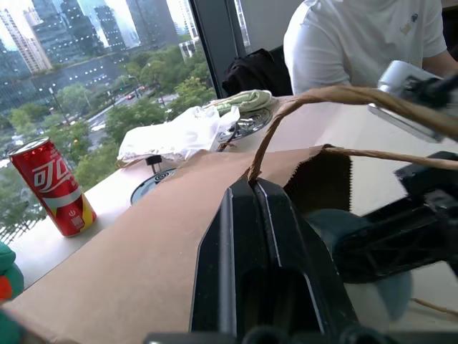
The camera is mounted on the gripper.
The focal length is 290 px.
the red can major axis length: 0.16 m.
